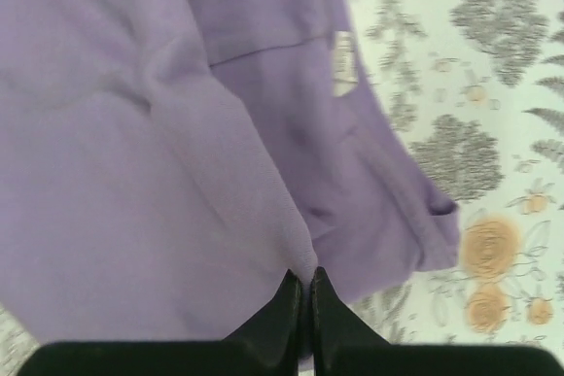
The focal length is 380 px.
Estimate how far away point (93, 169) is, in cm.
20.3
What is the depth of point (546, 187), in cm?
24.2
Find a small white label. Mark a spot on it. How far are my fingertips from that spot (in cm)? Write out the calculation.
Where the fingertips would meet: at (307, 276), depth ≈ 14.9 cm
Small white label: at (344, 67), depth ≈ 21.7 cm
Ahead = object depth − fingertip depth = 21.7 − 14.9 = 6.8 cm
Right of the fingertips ≈ 2.0 cm
Down from the fingertips ≈ -11.0 cm
Total distance = √(ahead² + right² + down²) = √(6.8² + 2.0² + (-11.0)²) = 13.1 cm
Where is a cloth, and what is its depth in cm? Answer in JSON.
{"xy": [115, 168], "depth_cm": 20.2}
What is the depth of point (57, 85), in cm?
20.1
